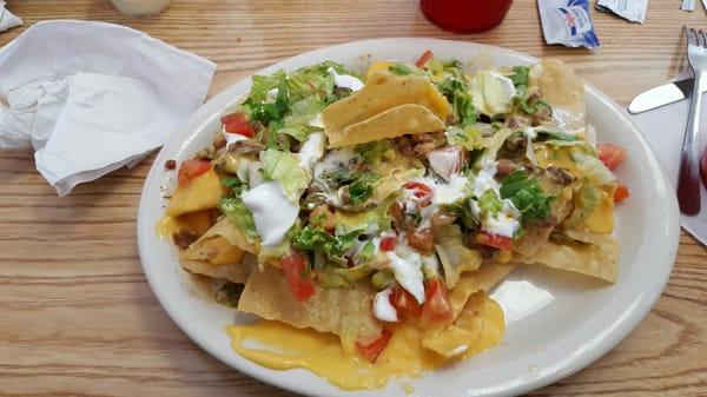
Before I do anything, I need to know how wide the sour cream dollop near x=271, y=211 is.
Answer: 26 mm
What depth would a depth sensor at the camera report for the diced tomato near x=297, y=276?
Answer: 517 mm
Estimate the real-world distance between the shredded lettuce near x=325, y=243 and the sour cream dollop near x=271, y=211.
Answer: 36 mm
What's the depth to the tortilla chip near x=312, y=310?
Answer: 517 mm
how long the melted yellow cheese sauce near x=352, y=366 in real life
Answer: 149 mm
